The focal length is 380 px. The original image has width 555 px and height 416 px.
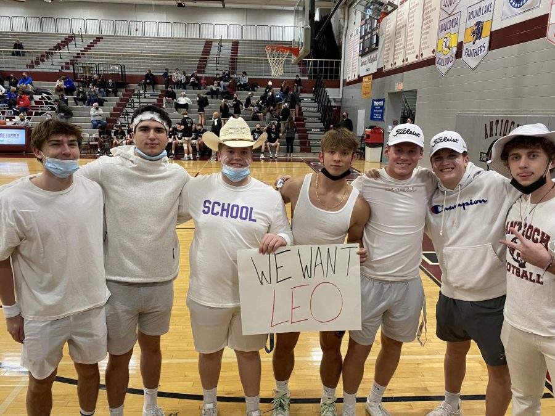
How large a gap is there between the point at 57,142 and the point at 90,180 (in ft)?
0.92

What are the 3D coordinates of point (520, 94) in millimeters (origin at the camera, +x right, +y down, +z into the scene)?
(4560, -2132, 7141)

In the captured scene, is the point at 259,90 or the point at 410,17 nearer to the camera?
the point at 410,17

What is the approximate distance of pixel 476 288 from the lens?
2.18 m

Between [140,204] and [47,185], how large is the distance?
464mm

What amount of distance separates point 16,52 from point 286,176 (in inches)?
1102

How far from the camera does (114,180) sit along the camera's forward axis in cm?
217

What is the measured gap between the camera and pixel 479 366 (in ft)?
10.5

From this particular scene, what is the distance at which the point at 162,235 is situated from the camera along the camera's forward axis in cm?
221

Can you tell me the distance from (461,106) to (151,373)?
934cm

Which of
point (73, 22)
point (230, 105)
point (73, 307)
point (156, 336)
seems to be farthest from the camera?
point (73, 22)

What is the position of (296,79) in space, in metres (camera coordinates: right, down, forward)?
(1.04, -7.10, 20.92)

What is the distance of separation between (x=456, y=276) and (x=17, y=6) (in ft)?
112

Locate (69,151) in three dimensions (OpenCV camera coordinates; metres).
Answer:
(-1.05, -0.29, 1.92)

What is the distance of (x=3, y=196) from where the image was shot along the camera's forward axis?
1.82 meters

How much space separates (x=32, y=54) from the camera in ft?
79.4

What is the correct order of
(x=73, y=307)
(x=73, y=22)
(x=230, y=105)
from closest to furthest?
(x=73, y=307) < (x=230, y=105) < (x=73, y=22)

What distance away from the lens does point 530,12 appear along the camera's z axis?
6727 mm

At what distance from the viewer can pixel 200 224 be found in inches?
85.4

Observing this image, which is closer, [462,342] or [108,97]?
[462,342]

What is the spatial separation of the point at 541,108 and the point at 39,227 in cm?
762

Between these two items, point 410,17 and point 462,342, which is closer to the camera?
point 462,342

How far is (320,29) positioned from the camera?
22.2 m
